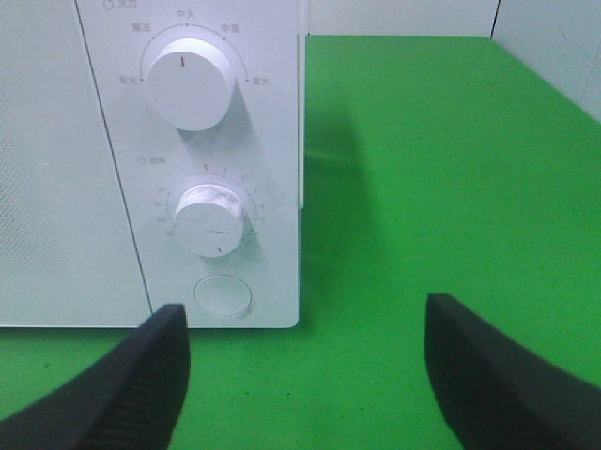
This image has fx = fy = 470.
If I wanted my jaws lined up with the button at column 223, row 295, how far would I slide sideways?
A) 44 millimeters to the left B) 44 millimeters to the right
A)
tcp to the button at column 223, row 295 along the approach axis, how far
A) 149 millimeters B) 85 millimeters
A)
